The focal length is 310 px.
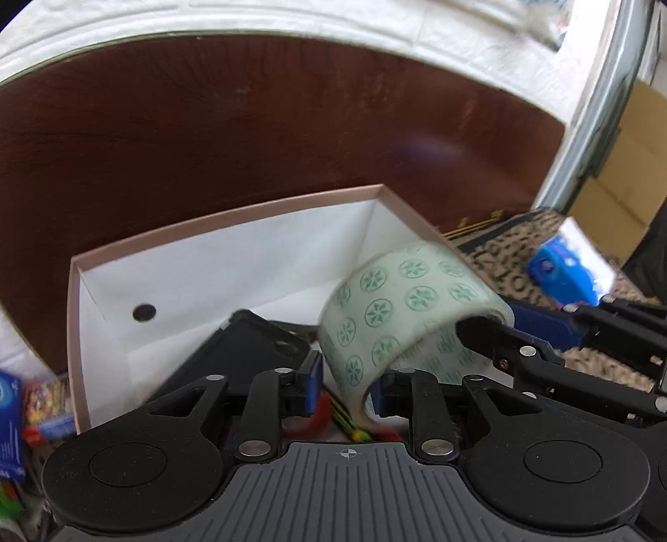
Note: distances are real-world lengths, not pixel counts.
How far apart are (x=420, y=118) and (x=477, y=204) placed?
0.753 ft

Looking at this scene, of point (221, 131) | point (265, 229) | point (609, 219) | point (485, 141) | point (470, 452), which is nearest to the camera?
point (470, 452)

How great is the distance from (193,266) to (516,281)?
40.9 centimetres

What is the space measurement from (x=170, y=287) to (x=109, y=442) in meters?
0.18

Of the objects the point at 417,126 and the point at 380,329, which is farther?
the point at 417,126

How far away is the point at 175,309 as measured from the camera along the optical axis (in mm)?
227

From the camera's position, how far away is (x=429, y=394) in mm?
84

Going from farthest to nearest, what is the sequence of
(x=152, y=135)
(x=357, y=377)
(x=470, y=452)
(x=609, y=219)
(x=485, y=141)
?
1. (x=609, y=219)
2. (x=485, y=141)
3. (x=152, y=135)
4. (x=357, y=377)
5. (x=470, y=452)

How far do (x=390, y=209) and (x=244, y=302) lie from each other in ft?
0.51

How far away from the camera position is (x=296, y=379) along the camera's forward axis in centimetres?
10.4

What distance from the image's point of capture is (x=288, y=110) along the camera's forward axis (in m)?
0.18

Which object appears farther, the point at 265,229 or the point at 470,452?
the point at 265,229

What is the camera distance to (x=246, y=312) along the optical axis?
0.747 ft

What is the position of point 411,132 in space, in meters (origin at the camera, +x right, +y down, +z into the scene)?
(0.061, -0.136, 0.255)

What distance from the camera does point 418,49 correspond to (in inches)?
8.59

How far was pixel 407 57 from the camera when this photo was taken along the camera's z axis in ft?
0.64

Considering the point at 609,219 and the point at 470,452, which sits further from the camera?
the point at 609,219

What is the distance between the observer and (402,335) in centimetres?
10.7

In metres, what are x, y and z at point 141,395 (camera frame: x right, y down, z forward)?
(-0.165, 0.092, 0.203)

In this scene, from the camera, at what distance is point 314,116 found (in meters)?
0.19

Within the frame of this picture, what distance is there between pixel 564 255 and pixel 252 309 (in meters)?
0.42

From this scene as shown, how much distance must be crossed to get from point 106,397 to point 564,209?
1.53 meters

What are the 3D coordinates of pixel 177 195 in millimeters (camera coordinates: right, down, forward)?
(-106, -56, 172)
